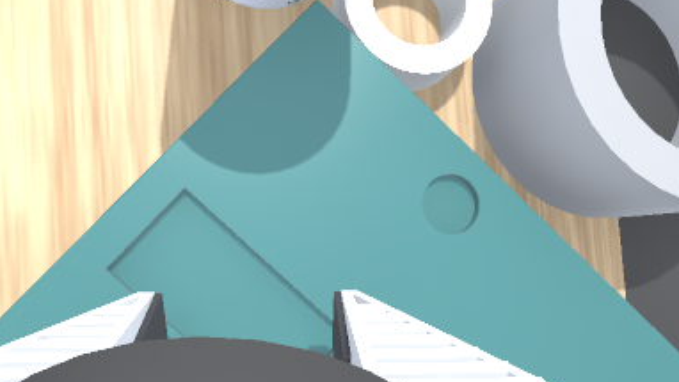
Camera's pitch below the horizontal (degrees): 75
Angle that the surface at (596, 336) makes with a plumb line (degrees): 90
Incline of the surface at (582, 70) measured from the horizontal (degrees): 0
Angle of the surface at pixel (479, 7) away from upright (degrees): 90
